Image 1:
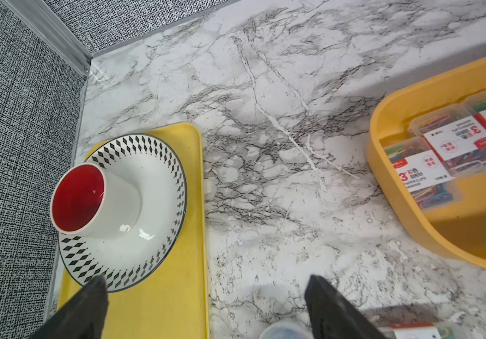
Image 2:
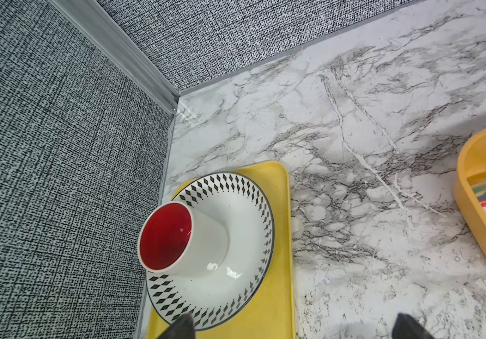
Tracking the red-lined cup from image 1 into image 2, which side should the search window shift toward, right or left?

Right

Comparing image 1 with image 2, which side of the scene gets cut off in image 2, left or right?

Right

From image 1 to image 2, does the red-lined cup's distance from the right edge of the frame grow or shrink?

Shrink

